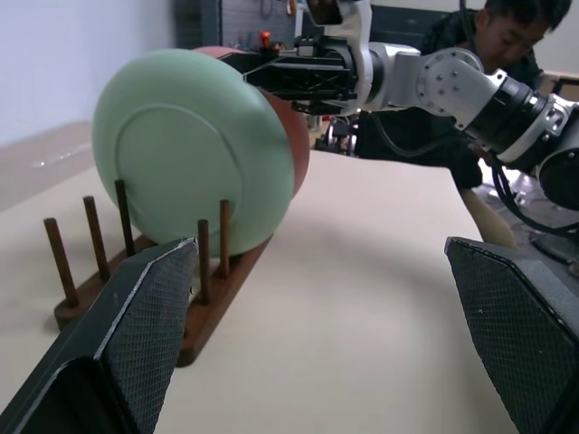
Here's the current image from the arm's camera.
[INFO] distant one of the surface at (160, 232), the surface at (153, 114): the surface at (160, 232)
[INFO] viewer distance to the surface at (377, 258): 0.403 m
[INFO] the surface at (140, 196) depth: 0.320 m
[INFO] the surface at (374, 348) distance to camera: 0.287 m
[INFO] the surface at (99, 240) to the surface at (153, 114) straight line: 0.114 m
[INFO] more distant of the surface at (68, 333) / the surface at (99, 240): the surface at (99, 240)
